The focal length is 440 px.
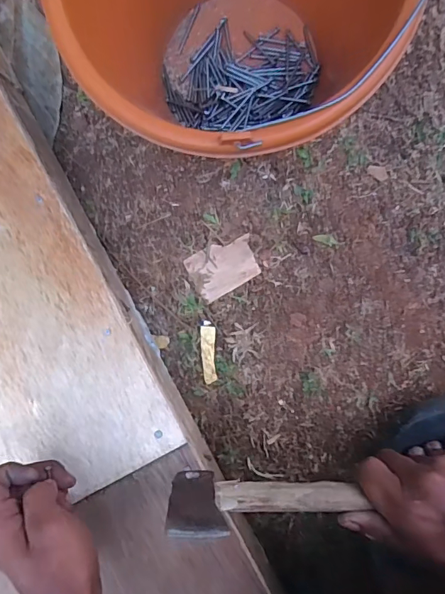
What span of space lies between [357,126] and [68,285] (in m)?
0.320

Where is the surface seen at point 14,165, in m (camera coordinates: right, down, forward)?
(-0.191, -0.121, 0.408)

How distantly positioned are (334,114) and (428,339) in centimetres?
25.3

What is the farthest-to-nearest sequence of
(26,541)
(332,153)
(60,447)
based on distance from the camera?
(332,153) → (60,447) → (26,541)

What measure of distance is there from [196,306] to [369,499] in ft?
0.761

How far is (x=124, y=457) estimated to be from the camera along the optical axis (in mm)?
398

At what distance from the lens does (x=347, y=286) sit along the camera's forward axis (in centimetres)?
44.3

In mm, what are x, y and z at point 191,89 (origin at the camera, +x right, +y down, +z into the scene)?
(-31, -209, 447)

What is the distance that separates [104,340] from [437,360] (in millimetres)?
319

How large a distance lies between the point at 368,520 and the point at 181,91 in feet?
1.366

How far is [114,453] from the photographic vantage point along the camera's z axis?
398 mm

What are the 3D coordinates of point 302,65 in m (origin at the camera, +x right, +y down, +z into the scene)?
(0.078, -0.227, 0.437)

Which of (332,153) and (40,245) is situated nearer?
(40,245)

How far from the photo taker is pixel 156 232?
465mm

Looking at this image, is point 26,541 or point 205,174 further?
point 205,174

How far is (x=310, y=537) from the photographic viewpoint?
1.465ft

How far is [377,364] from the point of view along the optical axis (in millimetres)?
443

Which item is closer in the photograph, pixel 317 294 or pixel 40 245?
pixel 40 245

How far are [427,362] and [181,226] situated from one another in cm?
28.0

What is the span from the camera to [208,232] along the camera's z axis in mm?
458

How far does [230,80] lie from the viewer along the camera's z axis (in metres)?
0.441

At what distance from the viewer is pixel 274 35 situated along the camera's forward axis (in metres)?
0.442

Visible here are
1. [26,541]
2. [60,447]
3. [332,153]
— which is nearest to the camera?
[26,541]
